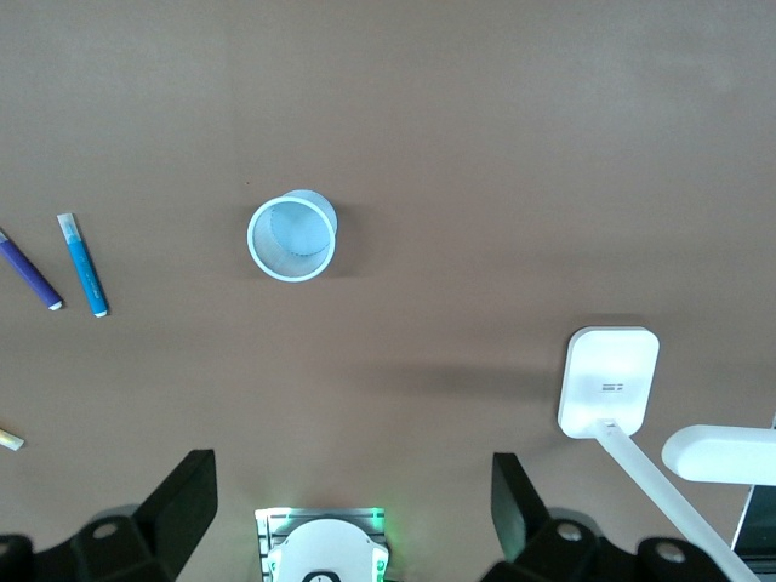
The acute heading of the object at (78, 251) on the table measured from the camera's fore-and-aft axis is 7 degrees.
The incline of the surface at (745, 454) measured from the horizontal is 10 degrees.
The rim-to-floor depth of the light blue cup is 0.091 m.
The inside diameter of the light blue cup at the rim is 0.082 m.
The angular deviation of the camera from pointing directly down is 18 degrees.
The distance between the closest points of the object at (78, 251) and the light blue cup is 0.228 m.
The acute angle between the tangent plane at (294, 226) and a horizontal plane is 1 degree.
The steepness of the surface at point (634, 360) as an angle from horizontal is 2 degrees.
